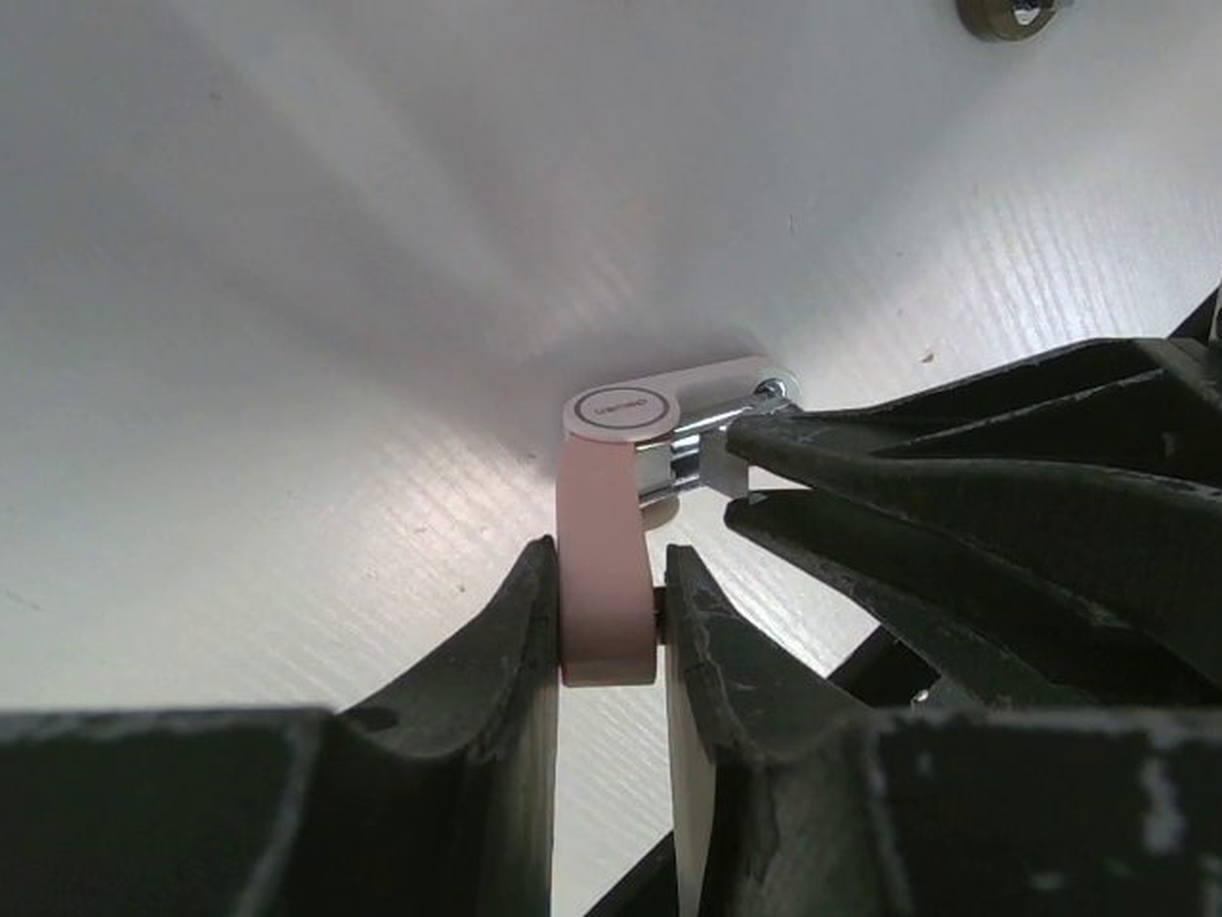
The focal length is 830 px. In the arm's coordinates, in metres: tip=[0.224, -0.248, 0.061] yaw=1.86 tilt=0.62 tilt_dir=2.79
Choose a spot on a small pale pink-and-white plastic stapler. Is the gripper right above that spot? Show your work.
Small pale pink-and-white plastic stapler: pixel (604, 509)
Spot straight below the gripper: (527, 457)
Error right in the image ≈ -0.003 m
Error up in the image ≈ 0.011 m, ignoring height (the point only appears below the landing spot because of the viewpoint)
Image right, in the arm's axes = (cos(yaw), sin(yaw)) = (cos(1.86), sin(1.86)) = (-0.285, 0.958)
Image up, in the arm's axes = (-sin(yaw), cos(yaw)) = (-0.958, -0.285)
Move = error right * image right + error up * image up = -0.003 * (-0.285, 0.958) + 0.011 * (-0.958, -0.285) = (-0.010, -0.006) m
New position = tip + move = (0.224, -0.248) + (-0.010, -0.006) = (0.214, -0.254) m
Distance to move = sqrt((-0.010)^2 + (-0.006)^2) = 0.012 m
Lined up (within 0.02 m)? 0.012 < 0.02, so yes
